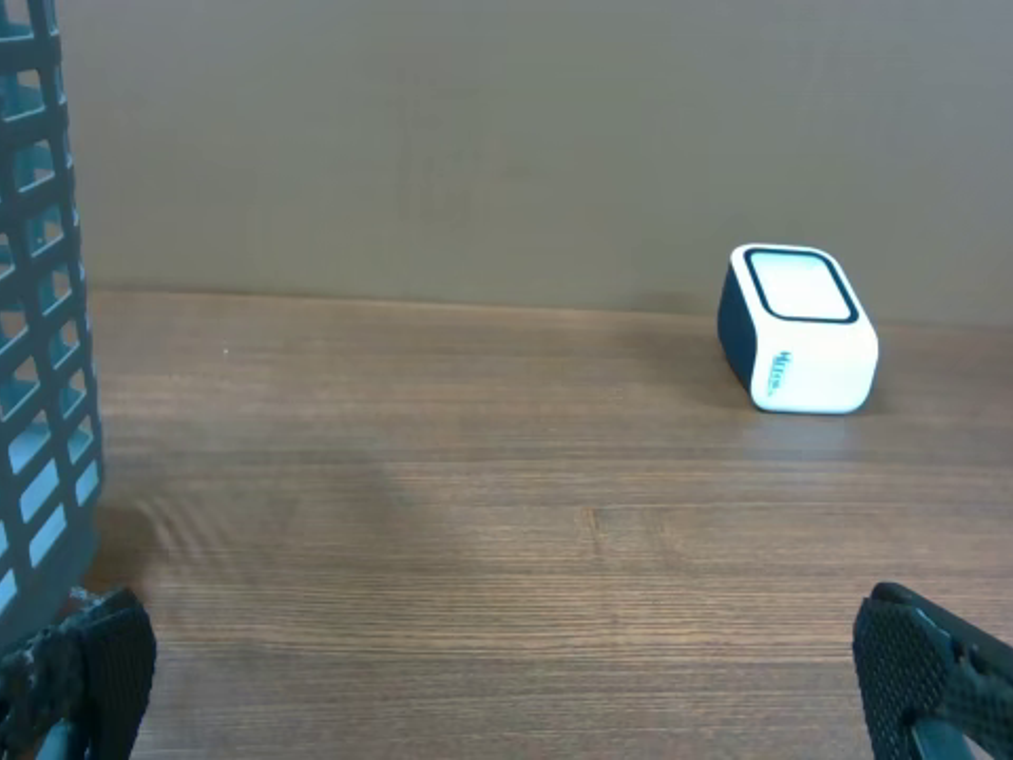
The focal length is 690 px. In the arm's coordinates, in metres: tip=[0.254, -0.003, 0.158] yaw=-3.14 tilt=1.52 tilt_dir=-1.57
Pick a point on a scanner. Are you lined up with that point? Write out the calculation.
Scanner: pixel (800, 332)
Spot straight below the gripper: below the image
Offset right in the image ≈ 0.208 m
Offset up in the image ≈ 0.363 m
Image right, in the arm's axes = (cos(yaw), sin(yaw)) = (cos(-3.14), sin(-3.14)) = (-1.000, -0.002)
Image up, in the arm's axes = (-sin(yaw), cos(yaw)) = (0.002, -1.000)
Move = offset right × image right + offset up × image up = 0.208 × (-1.000, -0.002) + 0.363 × (0.002, -1.000) = (-0.207, -0.363) m
Goal = tip + move = (0.254, -0.003) + (-0.207, -0.363) = (0.047, -0.366) m
Distance to move = √((-0.207)² + (-0.363)²) = 0.418 m
Lined up (within 0.02 m)? 0.418 ≥ 0.02, so no
